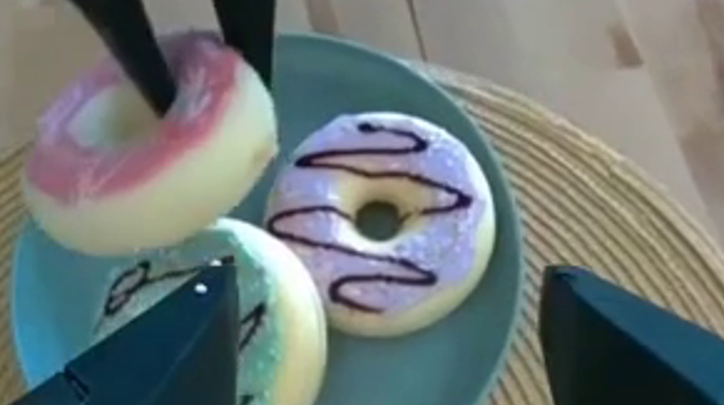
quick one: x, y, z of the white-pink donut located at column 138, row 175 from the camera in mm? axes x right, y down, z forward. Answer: (-51, 0, 218)
